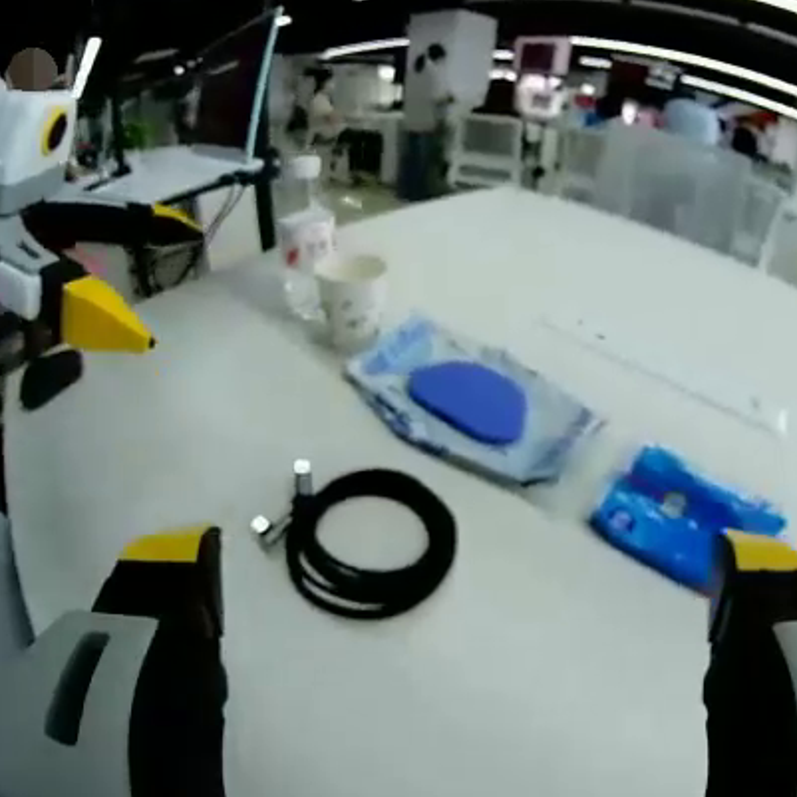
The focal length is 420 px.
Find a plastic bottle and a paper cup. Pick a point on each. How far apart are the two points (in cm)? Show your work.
Plastic bottle: at (307, 223), depth ≈ 39.9 cm
Paper cup: at (358, 303), depth ≈ 37.6 cm
Difference in the image plane ≈ 10.8 cm
Depth difference = 39.9 - 37.6 = 2.3 cm
Straight-line distance = sqrt(difference in the image plane^2 + depth difference^2) = sqrt(10.8^2 + 2.3^2) = 11.0 cm
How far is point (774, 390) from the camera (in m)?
0.403
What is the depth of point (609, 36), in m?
4.244
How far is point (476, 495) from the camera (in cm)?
28.3
